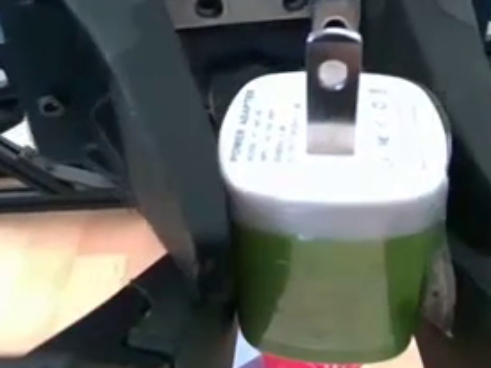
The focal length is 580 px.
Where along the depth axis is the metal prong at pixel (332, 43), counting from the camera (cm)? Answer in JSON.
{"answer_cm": 6.8}
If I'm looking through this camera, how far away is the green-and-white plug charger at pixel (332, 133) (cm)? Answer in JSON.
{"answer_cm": 7.2}
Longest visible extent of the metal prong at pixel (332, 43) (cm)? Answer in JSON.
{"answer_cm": 1.5}
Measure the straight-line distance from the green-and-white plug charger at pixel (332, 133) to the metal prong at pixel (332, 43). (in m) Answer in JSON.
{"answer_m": 0.011}
